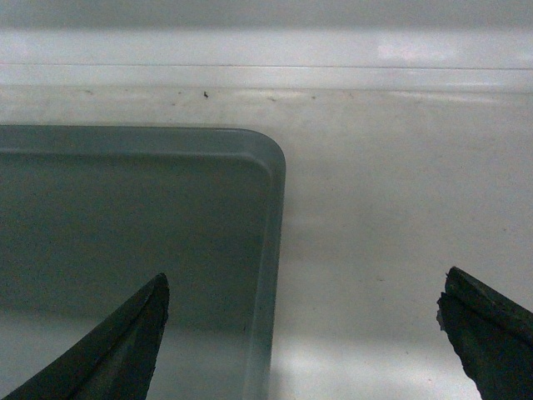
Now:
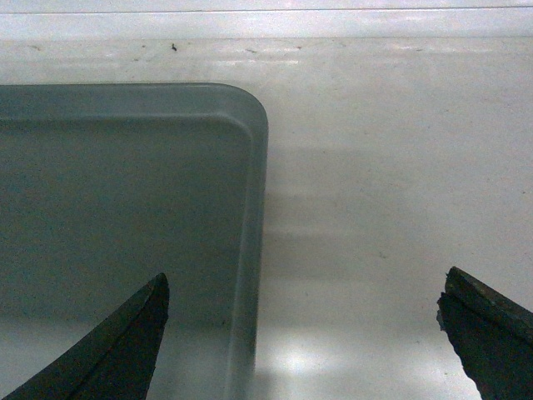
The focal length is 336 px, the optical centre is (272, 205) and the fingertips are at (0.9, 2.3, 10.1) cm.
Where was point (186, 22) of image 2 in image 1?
[217, 74]
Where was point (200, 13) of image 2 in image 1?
[230, 67]
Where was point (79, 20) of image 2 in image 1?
[128, 70]
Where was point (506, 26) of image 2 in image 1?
[495, 84]
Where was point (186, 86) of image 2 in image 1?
[216, 130]
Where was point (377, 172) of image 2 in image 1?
[377, 208]
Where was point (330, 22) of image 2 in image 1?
[340, 76]
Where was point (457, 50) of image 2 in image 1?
[451, 103]
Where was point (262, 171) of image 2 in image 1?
[280, 204]
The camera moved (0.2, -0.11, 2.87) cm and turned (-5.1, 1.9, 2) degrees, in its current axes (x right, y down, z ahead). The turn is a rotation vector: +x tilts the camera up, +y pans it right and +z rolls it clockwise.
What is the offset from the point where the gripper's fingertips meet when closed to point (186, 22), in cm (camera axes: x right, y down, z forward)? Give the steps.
Match in image 1: (217, 74)
Lens distortion: small
Without the rotation = (217, 74) rotated by (5.1, -1.9, -2) degrees = (198, 40)
Disparity in y = 40 − 22 = 18 px
Pixels from centre = 40 − 205 = -165 px
Depth = (focal length × move down − pixels from centre × move ahead) ÷ disparity = (336 × (-0.11) − (-165) × 2.87) ÷ 18 = (-36.96 − (-473.55)) ÷ 18 = 436.59 ÷ 18 = 24.3 cm
Right of the camera = (x − centre x) × depth ÷ focal length = (186 − 272) × 24.3 ÷ 336 = -6.2 cm
Down from the camera = (y − centre y) × depth ÷ focal length = (22 − 205) × 24.3 ÷ 336 = -13.2 cm
From the fingertips = (right, down, depth) − fingertips = (-6.2, -13.2, 24.3) − (0.9, 2.3, 10.1) = (-7.1, -15.5, 14.2) cm
If I closed now, would that point be between the fingertips? no
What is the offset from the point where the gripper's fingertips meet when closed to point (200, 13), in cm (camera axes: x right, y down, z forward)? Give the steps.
Match in image 1: (230, 67)
Lens distortion: small
Without the rotation = (230, 67) rotated by (5.1, -1.9, -2) degrees = (211, 32)
Disparity in y = 32 − 13 = 19 px
Pixels from centre = 32 − 205 = -173 px
Depth = (focal length × move down − pixels from centre × move ahead) ÷ disparity = (336 × (-0.11) − (-173) × 2.87) ÷ 19 = (-36.96 − (-496.51)) ÷ 19 = 459.55 ÷ 19 = 24.2 cm
Right of the camera ≈ -5.3 cm
Down from the camera ≈ -14.0 cm
From the fingertips = (right, down, depth) − fingertips = (-5.3, -14.0, 24.2) − (0.9, 2.3, 10.1) = (-6.2, -16.3, 14.1) cm
If I closed now, would that point be between the fingertips? no
